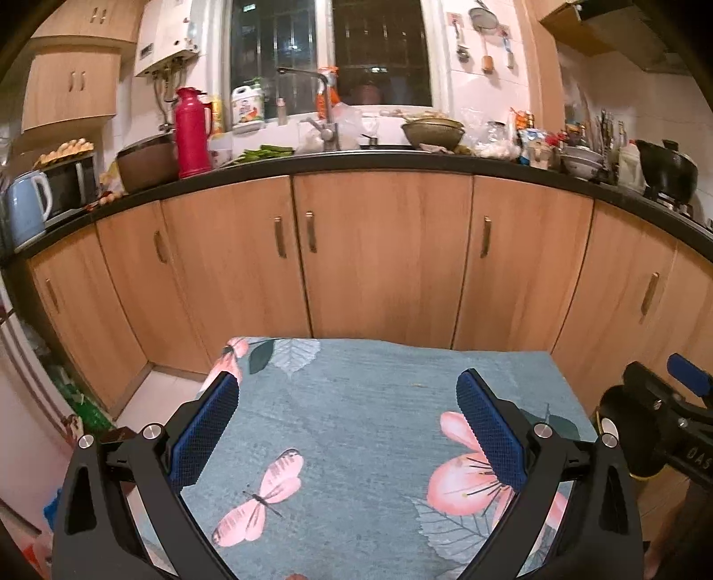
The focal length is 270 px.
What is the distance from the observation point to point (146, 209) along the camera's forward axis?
0.634m

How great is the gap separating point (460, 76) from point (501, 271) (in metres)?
0.885

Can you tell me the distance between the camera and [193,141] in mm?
736

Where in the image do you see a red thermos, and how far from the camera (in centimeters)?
(192,132), 71.7 centimeters

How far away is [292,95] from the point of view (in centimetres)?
96.7

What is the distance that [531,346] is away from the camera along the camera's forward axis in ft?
2.522

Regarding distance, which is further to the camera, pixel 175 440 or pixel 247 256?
pixel 247 256

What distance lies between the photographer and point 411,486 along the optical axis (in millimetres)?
261

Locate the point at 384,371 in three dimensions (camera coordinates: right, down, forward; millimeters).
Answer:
(57, 116, 433)

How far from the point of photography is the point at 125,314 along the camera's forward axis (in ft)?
2.874

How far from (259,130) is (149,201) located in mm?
629

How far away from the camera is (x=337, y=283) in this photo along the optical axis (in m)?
0.720

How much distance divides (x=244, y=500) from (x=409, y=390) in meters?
0.282

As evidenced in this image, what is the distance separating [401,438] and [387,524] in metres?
0.123

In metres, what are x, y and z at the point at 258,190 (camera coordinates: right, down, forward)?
(-0.218, -0.261, 0.593)

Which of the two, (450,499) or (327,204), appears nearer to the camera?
(450,499)

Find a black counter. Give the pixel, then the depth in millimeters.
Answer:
[357, 163], 551 millimeters

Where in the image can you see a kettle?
(25, 208)

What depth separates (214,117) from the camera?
0.968 m

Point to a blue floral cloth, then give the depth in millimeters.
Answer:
(357, 415), 362 millimeters

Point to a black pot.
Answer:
[666,172]
